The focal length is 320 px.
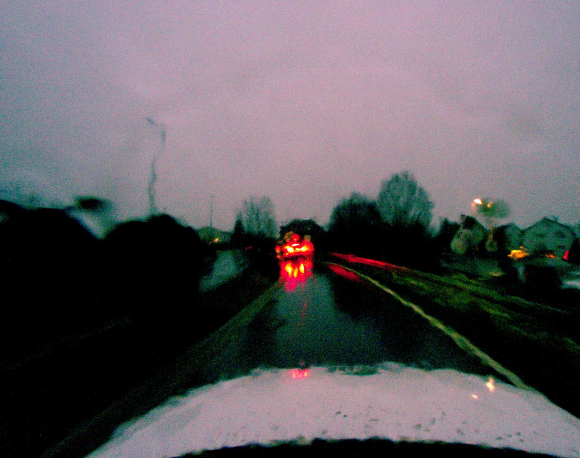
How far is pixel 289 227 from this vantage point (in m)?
62.7

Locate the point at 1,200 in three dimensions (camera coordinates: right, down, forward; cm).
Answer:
(-1009, -95, 1371)

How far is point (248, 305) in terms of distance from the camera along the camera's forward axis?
312 inches

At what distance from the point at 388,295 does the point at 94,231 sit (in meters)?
14.9

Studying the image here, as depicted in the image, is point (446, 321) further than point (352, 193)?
No

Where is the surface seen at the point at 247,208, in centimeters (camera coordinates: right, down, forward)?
(-170, -87, 1447)

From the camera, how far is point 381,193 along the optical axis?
22.8m

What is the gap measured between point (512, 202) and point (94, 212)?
1814 centimetres

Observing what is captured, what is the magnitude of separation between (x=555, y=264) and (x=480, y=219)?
1960cm

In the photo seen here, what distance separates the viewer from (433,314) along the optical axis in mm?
6414

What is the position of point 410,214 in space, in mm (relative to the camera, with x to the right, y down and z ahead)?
(8665, -1069, 21902)

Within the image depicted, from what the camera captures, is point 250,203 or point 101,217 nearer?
point 250,203

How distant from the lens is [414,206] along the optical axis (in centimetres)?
2197

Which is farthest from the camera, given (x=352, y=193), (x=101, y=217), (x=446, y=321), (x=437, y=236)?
(x=437, y=236)

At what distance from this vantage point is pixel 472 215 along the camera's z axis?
6.51m

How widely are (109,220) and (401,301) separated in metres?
15.9

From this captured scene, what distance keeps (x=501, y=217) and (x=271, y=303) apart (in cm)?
615

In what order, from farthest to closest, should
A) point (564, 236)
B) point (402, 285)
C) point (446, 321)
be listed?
point (564, 236), point (402, 285), point (446, 321)

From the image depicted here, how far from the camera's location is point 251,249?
1418 cm

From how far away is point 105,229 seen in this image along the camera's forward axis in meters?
18.3

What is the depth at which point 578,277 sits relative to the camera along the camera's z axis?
16964 millimetres

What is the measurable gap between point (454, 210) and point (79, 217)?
1659 centimetres

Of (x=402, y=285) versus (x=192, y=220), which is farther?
(x=402, y=285)
